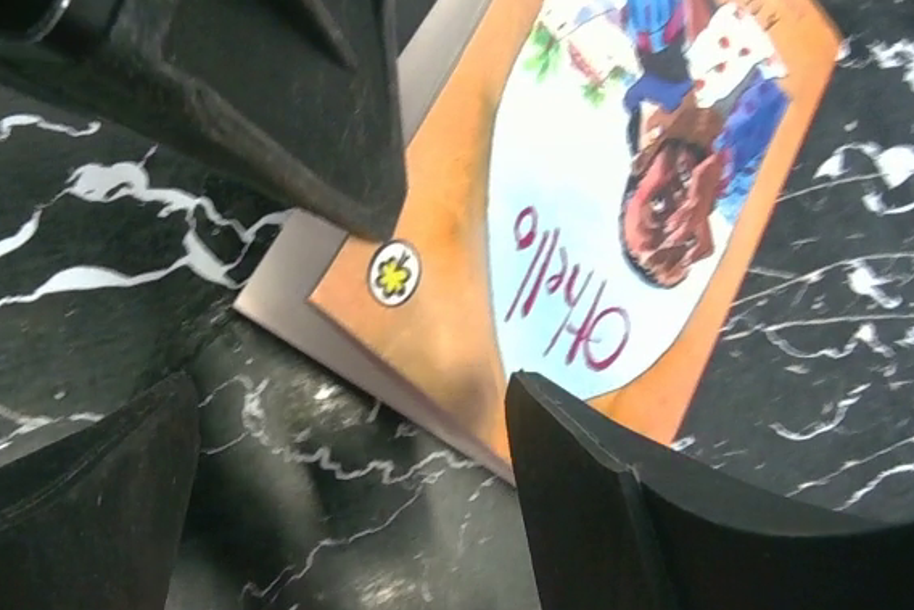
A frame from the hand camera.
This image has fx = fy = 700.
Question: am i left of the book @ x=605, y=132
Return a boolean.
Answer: true

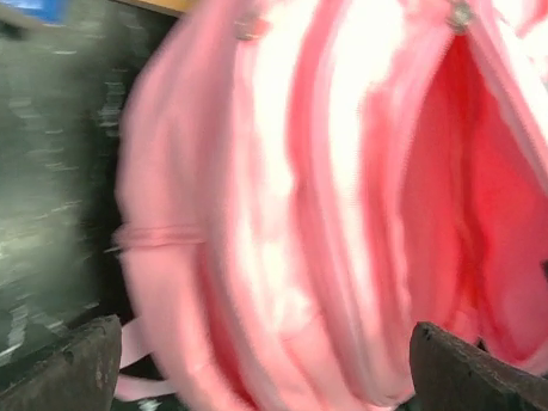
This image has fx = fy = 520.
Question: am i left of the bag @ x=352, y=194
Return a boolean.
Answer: true

